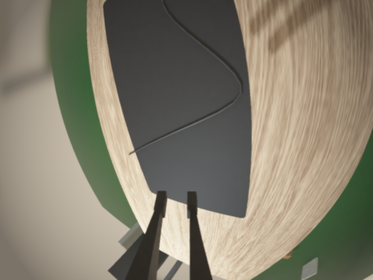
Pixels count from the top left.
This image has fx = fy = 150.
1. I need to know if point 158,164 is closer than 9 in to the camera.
No
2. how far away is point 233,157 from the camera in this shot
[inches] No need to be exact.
9 in
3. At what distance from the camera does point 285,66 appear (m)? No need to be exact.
0.14 m
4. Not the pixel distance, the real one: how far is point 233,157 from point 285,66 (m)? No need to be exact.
0.15 m
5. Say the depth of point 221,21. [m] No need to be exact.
0.15 m
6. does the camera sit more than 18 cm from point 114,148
Yes
